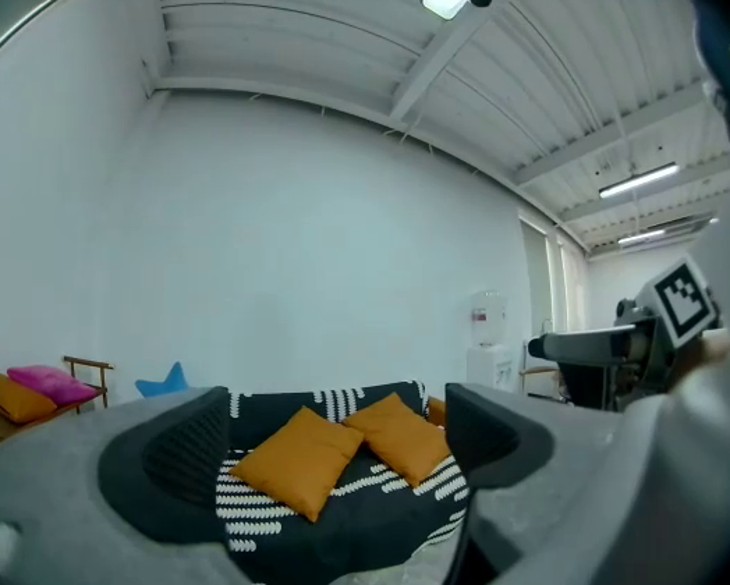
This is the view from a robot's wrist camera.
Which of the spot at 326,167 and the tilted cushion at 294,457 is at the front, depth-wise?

It looks like the tilted cushion at 294,457 is nearer.

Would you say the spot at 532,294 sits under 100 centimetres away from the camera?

No

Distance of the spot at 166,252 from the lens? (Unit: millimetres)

Roughly 835 millimetres.

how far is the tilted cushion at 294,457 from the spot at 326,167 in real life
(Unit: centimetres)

Looks like 164.2 centimetres.

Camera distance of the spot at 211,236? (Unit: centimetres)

Maybe 95.7 centimetres.

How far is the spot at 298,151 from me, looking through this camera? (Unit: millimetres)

1228 millimetres from the camera.

